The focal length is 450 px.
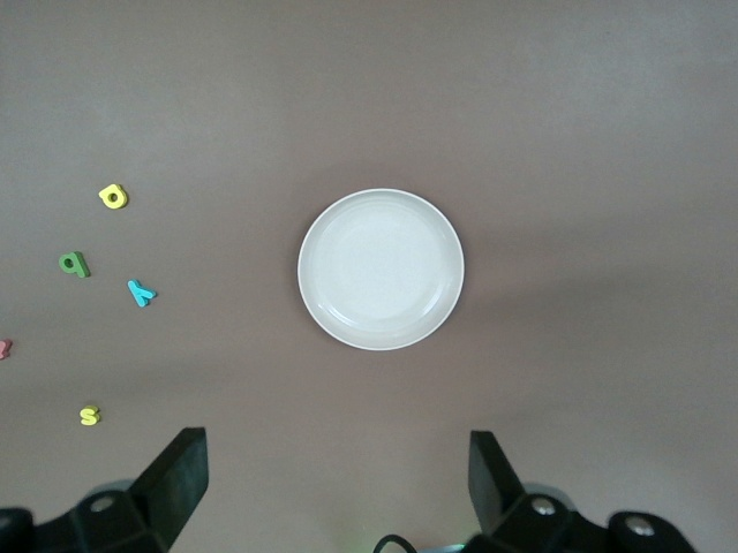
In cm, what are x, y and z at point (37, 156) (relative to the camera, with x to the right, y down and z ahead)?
(-38.4, -14.1, 50.8)

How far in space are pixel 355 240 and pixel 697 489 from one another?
625 millimetres

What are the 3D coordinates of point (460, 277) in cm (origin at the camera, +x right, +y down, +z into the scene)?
(10.7, -0.1, 54.0)

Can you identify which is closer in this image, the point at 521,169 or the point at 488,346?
the point at 521,169

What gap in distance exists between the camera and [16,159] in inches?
20.00

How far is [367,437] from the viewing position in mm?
614

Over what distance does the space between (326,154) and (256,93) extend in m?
0.103

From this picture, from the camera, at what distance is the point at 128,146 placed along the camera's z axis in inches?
20.04

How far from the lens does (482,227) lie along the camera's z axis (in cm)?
54.8

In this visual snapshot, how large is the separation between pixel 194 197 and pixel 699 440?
2.501 feet

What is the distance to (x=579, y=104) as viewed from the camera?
1.696 feet

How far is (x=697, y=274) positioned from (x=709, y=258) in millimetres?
25

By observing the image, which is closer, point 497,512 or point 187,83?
point 497,512

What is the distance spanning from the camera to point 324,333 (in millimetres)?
575

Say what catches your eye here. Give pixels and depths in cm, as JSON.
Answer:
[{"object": "beige plate", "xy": [381, 269], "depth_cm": 55.1}]

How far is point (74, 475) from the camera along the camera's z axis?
612 millimetres

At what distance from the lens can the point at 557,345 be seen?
1.936ft

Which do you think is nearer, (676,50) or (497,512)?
(497,512)
